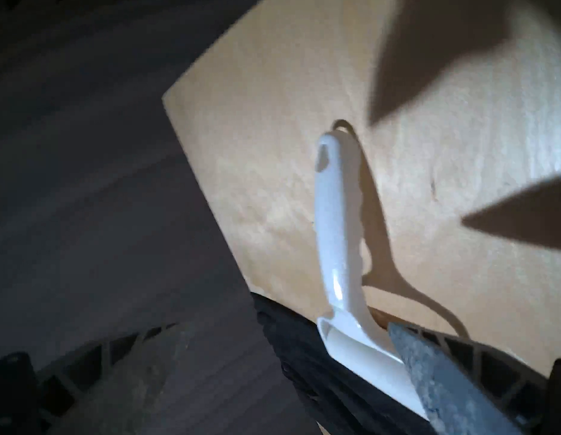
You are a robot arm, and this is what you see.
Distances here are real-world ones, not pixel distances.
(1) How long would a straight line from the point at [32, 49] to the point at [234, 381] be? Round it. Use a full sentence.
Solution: distance from the point at [32, 49] to the point at [234, 381] is roughly 151 cm
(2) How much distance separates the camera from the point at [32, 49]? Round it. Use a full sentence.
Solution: Along the camera's viewing axis, the point at [32, 49] is 71 cm out.
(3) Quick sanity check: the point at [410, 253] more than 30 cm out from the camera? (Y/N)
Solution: N
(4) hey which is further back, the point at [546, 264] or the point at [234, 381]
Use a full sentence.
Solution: Between the point at [546, 264] and the point at [234, 381], the more distant from the lens is the point at [234, 381].
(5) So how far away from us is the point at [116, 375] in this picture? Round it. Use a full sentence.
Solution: The estimated depth of the point at [116, 375] from the camera is 7 cm.
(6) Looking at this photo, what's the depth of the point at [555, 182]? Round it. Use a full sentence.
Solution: Measured from the camera, the point at [555, 182] is 9 cm away.
